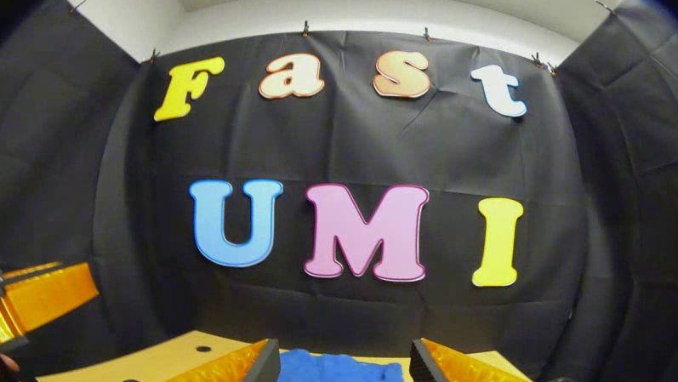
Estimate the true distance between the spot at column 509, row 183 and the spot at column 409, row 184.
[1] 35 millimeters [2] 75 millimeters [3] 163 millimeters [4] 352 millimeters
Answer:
4
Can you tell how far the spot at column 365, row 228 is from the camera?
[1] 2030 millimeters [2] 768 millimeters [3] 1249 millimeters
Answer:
2
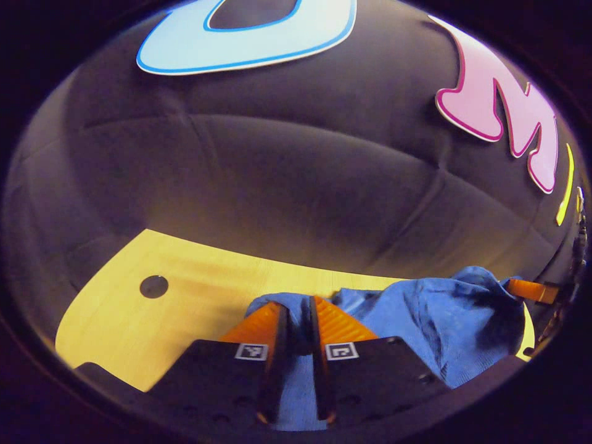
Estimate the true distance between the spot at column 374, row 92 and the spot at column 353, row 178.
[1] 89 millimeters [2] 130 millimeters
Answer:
2
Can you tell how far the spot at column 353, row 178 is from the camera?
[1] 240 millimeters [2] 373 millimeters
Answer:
1
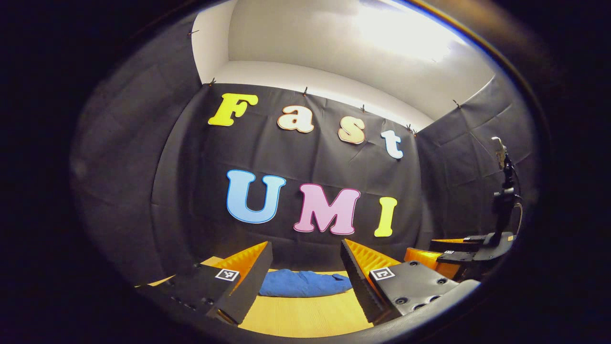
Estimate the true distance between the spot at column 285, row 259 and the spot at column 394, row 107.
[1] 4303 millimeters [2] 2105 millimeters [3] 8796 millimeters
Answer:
2
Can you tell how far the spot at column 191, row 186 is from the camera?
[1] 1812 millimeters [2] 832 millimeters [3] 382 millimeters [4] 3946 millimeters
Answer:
2
